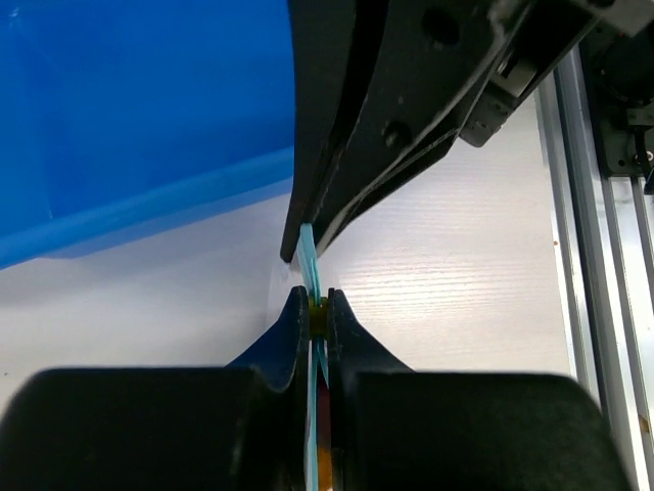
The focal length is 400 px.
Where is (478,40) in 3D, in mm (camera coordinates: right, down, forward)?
(27, -37, 70)

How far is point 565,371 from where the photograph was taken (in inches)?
13.46

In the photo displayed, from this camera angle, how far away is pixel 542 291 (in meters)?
0.354

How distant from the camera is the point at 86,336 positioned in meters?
0.322

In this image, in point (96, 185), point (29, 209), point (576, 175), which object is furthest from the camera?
point (576, 175)

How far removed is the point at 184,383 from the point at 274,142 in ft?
1.131

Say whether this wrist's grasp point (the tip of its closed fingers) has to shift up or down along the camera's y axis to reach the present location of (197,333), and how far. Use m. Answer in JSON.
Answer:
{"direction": "down", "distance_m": 0.051}

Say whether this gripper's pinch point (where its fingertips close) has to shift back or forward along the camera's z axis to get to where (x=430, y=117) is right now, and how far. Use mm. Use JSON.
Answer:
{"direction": "back", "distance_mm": 59}

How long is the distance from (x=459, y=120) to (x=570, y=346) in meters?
0.303

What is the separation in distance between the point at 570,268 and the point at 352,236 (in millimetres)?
202

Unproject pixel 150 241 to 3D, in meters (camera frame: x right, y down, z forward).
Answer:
(-0.152, -0.006, 0.339)

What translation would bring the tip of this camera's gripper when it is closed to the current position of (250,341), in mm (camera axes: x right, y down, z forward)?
(-62, 57, 180)

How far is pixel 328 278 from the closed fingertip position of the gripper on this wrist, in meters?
0.193

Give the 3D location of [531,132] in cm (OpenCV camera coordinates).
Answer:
(19.6, -11.3, 38.1)

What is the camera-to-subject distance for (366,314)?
33.9cm

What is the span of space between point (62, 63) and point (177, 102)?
11.1 centimetres

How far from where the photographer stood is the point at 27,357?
316 millimetres

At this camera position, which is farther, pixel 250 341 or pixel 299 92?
pixel 250 341

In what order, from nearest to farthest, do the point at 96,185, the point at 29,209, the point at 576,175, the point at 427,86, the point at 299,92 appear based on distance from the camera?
the point at 427,86 → the point at 299,92 → the point at 29,209 → the point at 96,185 → the point at 576,175

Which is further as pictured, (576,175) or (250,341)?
(576,175)

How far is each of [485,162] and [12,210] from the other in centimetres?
39.3

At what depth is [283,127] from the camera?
14.23 inches

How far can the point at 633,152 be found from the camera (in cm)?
37.2

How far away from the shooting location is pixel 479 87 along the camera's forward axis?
0.108 meters

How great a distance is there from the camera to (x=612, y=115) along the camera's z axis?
377 mm

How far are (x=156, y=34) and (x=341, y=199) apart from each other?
13.82 inches

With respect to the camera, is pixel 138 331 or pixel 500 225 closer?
pixel 138 331
